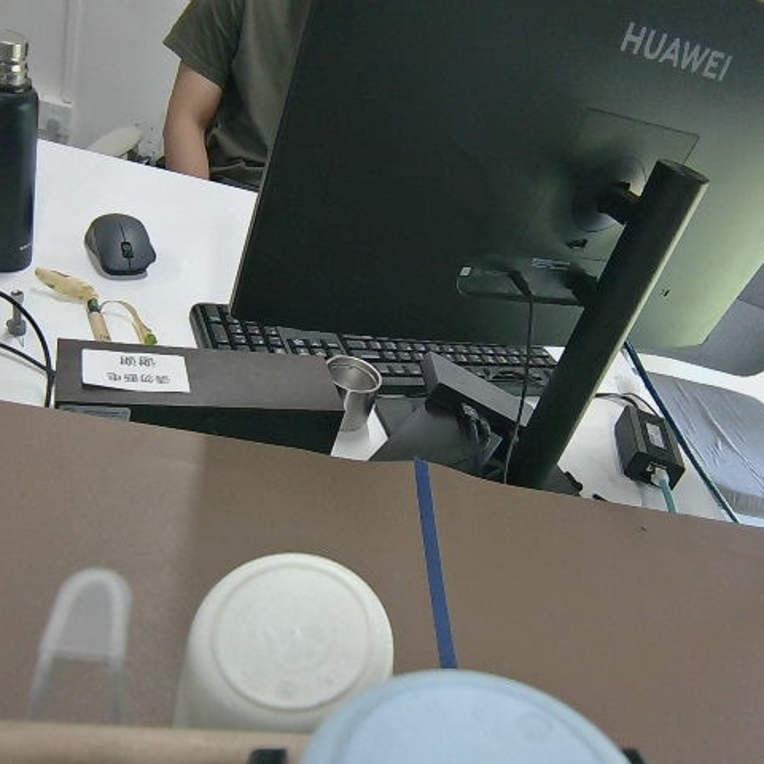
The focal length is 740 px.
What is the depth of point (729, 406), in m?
1.716
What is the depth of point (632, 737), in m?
0.401
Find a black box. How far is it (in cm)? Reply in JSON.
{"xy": [249, 397], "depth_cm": 60.3}
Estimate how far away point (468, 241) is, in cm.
57.2
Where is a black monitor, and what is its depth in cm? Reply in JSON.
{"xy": [462, 136], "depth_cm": 50.9}
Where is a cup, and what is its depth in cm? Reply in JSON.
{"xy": [355, 378], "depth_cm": 72.2}
